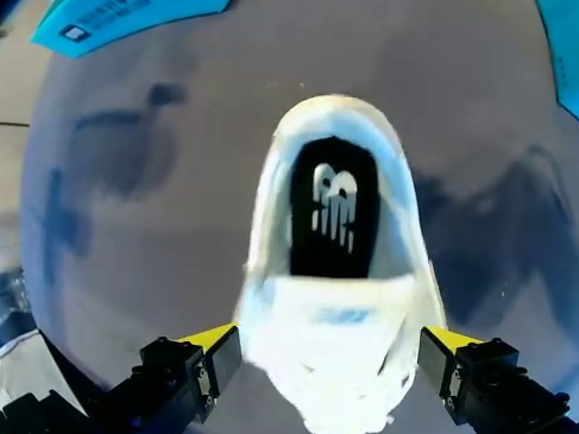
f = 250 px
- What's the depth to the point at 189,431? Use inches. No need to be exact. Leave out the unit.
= 11
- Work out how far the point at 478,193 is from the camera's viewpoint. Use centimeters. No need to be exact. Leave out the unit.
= 18
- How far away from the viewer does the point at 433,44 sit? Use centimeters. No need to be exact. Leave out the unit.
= 17
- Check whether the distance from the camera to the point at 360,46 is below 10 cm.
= No.
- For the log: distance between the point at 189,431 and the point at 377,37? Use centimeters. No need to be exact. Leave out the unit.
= 59
